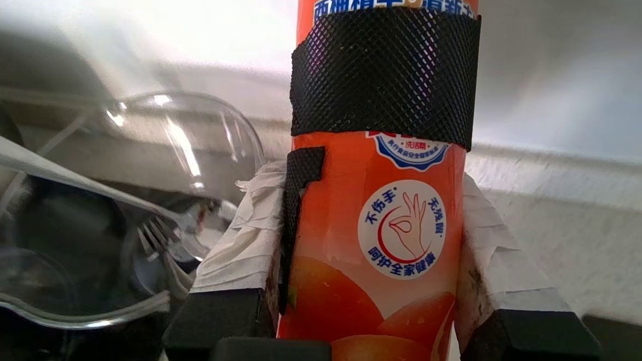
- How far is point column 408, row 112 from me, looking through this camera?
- About 93 mm.
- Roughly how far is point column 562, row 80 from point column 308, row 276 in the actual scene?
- 222 mm
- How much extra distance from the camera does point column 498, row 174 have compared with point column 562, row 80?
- It's 64 mm farther away.
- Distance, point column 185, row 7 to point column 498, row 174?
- Around 273 mm, point to point.
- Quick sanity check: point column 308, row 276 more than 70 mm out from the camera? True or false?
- true
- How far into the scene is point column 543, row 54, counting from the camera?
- Its depth is about 216 mm.
